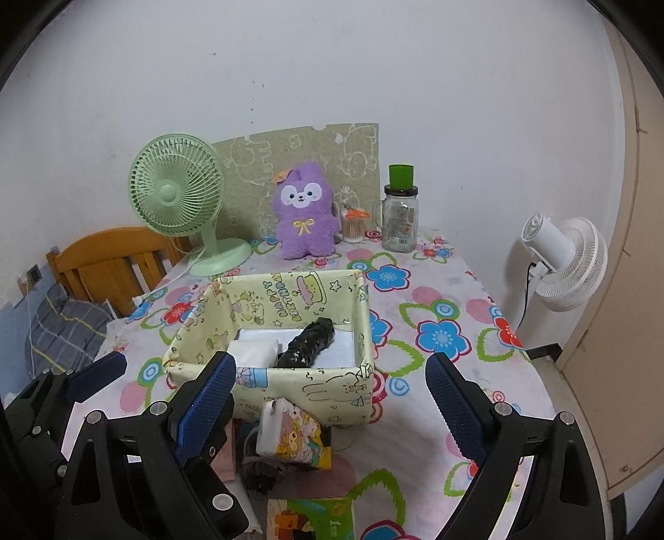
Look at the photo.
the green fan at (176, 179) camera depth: 38 centimetres
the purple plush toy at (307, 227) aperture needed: 12 centimetres
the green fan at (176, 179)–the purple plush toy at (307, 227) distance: 29 centimetres
